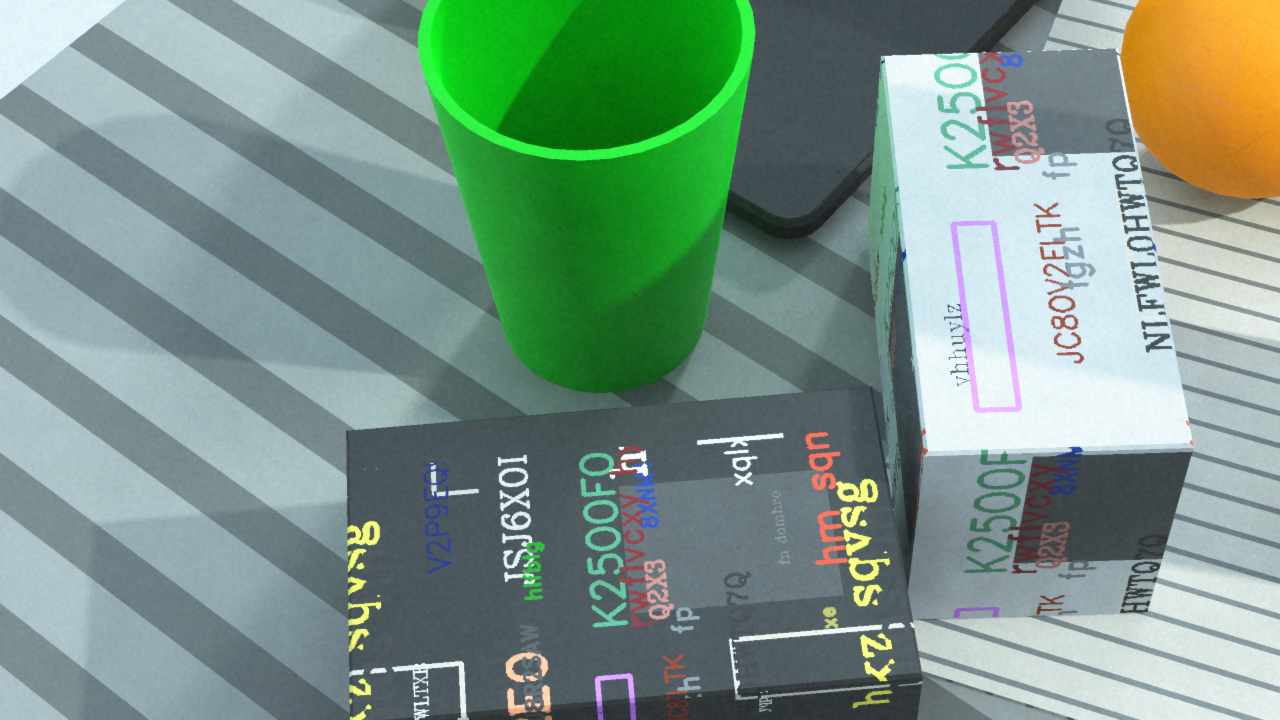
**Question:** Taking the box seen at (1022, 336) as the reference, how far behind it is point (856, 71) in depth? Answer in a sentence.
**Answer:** Point (856, 71) sits deeper in the scene than the box seen at (1022, 336), by 14.1 cm.

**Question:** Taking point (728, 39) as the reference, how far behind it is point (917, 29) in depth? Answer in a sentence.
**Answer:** Point (917, 29) sits deeper in the scene than point (728, 39), by 11.8 cm.

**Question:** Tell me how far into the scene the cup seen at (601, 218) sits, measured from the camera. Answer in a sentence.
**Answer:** The distance from the camera to the cup seen at (601, 218) is 57.2 cm.

